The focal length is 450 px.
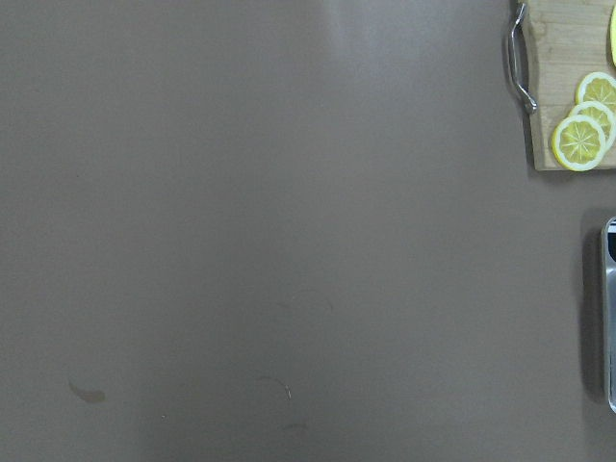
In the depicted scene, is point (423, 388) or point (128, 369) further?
point (423, 388)

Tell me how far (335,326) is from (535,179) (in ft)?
0.861

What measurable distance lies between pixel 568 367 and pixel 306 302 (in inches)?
11.26

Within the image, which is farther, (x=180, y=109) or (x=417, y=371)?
(x=417, y=371)

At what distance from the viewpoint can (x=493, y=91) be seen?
1.533 feet

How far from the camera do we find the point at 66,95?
38.9 cm

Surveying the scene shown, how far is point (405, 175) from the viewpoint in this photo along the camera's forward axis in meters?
0.444

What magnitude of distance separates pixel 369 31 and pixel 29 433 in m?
0.474

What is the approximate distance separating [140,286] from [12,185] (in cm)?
13.5

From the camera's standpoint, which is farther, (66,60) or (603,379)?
(603,379)

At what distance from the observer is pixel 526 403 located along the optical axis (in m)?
0.453

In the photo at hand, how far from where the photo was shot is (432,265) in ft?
1.454

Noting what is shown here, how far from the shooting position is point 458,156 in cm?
45.5

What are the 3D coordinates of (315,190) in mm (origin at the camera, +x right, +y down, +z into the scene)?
(6, -41, 426)

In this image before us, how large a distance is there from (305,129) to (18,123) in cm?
24.9

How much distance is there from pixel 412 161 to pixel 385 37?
0.128 meters

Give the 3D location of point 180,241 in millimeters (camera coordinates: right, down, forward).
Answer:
(-114, 7, 399)

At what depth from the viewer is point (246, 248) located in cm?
41.0

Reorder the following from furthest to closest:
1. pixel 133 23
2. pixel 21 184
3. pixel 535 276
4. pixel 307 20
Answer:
pixel 535 276 > pixel 307 20 > pixel 133 23 > pixel 21 184

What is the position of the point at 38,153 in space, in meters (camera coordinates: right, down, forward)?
(-0.230, -0.069, 0.382)

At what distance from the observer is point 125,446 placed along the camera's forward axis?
380mm

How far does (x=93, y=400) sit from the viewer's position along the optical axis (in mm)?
377

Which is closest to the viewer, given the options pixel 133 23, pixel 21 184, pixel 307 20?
pixel 21 184
